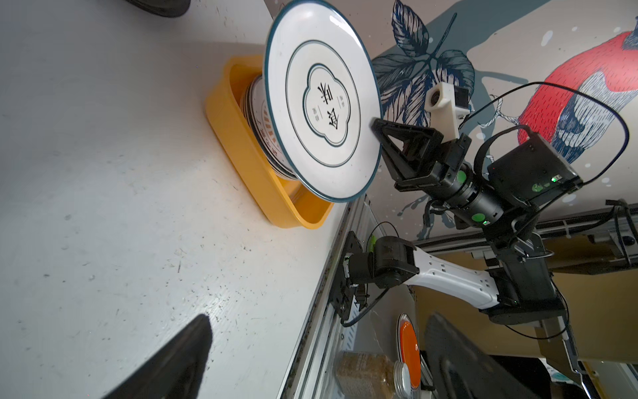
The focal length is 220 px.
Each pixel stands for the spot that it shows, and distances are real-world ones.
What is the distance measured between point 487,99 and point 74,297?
738mm

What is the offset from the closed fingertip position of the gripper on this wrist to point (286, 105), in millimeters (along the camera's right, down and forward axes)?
(-25, -120, 92)

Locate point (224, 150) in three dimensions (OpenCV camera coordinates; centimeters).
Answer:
(-13.4, -6.0, 32.3)

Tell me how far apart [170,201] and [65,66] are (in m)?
0.139

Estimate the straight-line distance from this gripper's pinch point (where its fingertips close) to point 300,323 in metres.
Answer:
0.308

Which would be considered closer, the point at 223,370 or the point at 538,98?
the point at 223,370

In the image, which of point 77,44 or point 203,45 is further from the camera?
point 203,45

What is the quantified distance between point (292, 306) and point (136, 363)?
0.206m

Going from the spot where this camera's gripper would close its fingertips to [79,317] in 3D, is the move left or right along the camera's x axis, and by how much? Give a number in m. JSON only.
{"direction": "left", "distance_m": 0.181}

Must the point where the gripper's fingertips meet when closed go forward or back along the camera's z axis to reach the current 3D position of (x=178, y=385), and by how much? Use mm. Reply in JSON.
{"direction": "back", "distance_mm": 17}

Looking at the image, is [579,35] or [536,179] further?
[579,35]

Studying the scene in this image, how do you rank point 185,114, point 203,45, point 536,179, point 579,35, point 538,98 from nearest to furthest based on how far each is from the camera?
point 536,179
point 185,114
point 203,45
point 579,35
point 538,98

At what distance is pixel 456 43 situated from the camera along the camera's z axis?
494mm

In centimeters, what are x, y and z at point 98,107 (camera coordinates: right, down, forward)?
(-20.9, -7.7, 21.3)

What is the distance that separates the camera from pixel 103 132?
0.694 ft

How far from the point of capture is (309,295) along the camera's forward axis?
0.401 m

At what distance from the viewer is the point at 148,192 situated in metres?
0.230

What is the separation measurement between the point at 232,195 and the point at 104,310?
6.57 inches

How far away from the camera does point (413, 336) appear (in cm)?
70.7

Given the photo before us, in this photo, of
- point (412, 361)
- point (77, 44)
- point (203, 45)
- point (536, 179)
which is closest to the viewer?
point (77, 44)

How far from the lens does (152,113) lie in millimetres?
253

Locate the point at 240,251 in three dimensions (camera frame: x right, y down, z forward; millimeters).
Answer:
(-105, 71, 303)

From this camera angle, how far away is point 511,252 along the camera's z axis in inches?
11.97

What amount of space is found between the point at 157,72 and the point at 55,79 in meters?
0.094

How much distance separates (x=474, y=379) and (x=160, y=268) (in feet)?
0.840

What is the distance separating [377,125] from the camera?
282 mm

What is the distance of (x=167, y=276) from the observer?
226 millimetres
